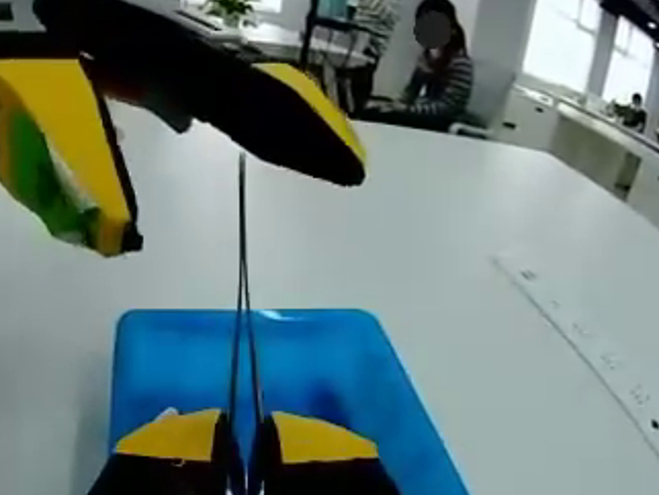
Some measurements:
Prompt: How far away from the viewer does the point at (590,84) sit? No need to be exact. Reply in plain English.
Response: Roughly 496 centimeters.

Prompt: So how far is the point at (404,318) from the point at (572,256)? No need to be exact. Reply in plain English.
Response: Approximately 30 centimeters.

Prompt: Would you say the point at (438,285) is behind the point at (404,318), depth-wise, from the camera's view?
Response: yes

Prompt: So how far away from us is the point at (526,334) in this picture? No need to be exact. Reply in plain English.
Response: The point at (526,334) sits about 32 centimeters away.

